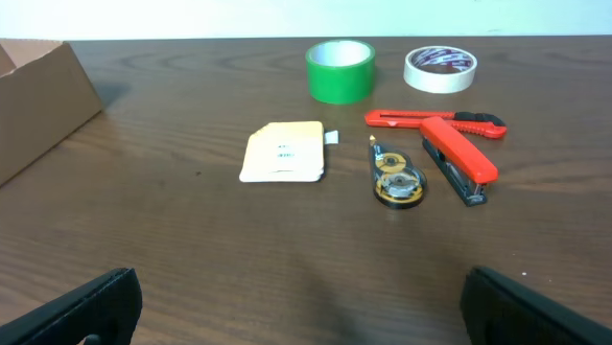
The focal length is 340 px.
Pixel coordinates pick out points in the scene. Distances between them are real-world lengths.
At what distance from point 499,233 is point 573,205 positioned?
0.07 meters

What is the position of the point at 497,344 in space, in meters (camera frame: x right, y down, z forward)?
(0.046, 0.042, 0.083)

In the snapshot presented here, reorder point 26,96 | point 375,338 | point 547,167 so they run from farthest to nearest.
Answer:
point 26,96, point 547,167, point 375,338

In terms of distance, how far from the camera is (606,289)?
0.774ft

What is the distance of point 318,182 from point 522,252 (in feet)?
0.58

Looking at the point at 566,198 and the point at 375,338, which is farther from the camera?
the point at 566,198

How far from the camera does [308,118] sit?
417 mm

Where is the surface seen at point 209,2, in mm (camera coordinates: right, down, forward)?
(-175, -307, 603)

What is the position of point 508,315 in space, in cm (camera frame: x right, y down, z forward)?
(4.5, 3.2, 7.6)

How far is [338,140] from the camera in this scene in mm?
380

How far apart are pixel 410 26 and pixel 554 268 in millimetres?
443

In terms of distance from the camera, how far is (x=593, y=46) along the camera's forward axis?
49.1 centimetres

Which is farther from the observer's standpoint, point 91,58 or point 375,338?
point 91,58

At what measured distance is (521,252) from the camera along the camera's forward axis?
26.1 cm

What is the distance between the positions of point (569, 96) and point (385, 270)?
0.34 m

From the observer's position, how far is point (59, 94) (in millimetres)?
409

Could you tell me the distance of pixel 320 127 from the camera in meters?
0.37

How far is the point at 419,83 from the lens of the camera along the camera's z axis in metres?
0.44

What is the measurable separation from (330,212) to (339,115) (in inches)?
6.10

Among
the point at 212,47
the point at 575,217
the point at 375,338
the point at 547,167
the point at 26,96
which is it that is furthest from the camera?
the point at 212,47

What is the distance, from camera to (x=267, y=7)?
1.928ft

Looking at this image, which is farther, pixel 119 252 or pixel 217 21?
pixel 217 21

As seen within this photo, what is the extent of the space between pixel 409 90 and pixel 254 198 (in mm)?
258
